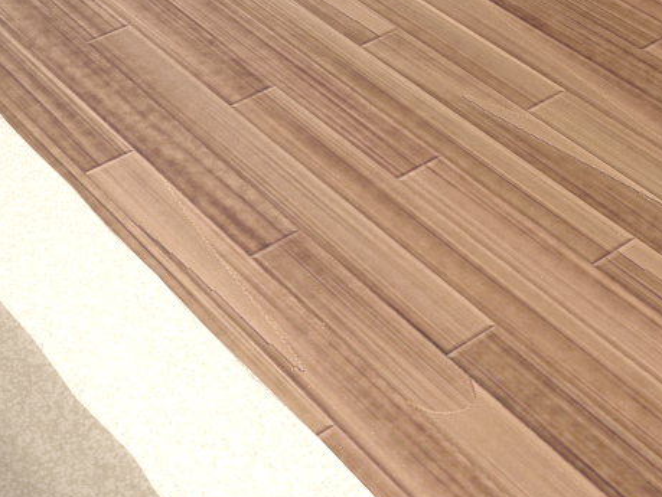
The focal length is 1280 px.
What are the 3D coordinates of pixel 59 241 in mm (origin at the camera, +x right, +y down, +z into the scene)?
(-364, -9, 1700)

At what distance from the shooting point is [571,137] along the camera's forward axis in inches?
74.4

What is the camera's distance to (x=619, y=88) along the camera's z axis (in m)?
1.98

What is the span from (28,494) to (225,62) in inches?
33.4

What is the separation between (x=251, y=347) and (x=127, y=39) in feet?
2.33

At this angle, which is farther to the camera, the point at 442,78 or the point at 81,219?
the point at 442,78

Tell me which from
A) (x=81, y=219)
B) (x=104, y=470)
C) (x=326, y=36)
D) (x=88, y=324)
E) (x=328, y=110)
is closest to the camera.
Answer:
(x=104, y=470)

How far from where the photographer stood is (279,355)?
1572 millimetres

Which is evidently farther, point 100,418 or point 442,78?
point 442,78

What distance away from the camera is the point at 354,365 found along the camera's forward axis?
1.56 meters

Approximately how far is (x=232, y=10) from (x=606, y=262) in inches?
31.3

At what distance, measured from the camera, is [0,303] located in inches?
63.5

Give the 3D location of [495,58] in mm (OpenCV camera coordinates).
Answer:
(260, -302, 2033)

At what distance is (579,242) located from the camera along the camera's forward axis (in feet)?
5.67

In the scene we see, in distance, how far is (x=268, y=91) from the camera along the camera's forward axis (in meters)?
1.96

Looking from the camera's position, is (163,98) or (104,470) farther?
(163,98)

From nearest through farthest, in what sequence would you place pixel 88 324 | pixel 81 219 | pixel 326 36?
pixel 88 324 → pixel 81 219 → pixel 326 36

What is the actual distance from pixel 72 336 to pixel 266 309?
24 centimetres

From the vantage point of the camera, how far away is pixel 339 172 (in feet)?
5.99

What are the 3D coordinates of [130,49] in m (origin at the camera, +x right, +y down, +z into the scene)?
(-0.32, -0.32, 2.04)

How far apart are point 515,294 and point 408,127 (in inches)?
14.3

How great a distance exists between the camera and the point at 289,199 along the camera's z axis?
178cm

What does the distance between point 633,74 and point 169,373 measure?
92 cm
